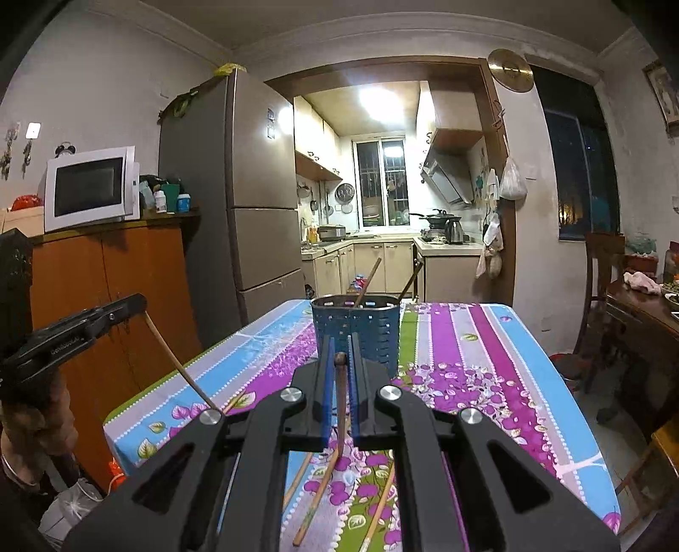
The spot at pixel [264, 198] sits 45.9 in from the camera.
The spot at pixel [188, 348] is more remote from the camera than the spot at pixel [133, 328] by 11.4 in.
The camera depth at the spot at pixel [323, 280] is 85.9 in.
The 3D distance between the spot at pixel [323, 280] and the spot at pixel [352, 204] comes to 72.4 in.
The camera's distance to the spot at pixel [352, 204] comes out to 142.7 in.
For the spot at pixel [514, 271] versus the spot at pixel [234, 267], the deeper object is the spot at pixel [514, 271].
